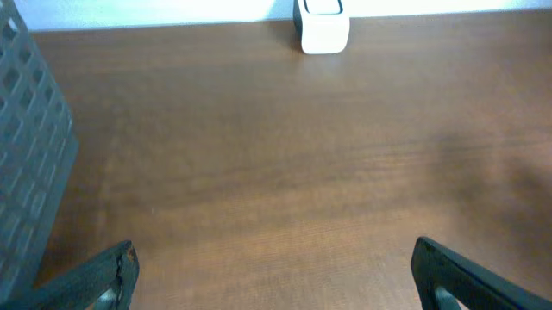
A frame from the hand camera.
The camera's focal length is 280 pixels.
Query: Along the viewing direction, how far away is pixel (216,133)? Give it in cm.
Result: Roughly 40.7cm
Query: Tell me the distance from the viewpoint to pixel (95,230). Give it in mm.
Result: Roughly 311mm
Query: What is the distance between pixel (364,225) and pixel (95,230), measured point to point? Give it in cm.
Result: Roughly 31.0cm
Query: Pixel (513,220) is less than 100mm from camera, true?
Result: No
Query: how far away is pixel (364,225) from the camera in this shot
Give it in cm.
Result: Roughly 33.6cm
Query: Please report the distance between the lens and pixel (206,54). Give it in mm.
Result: Roughly 521mm
